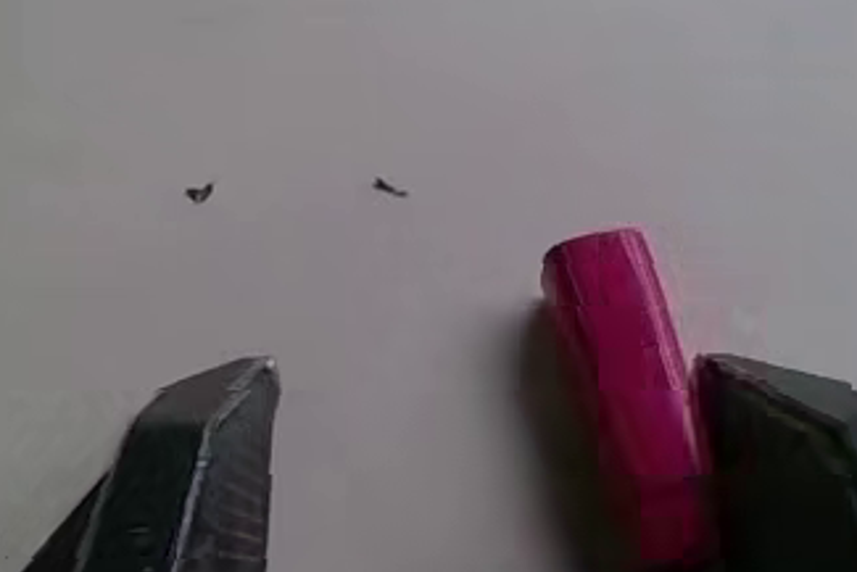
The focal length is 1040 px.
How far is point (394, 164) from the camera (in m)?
0.13
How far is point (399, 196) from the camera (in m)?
0.12
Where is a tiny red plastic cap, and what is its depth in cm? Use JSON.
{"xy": [628, 391], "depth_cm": 9.8}
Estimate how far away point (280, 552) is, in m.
0.10
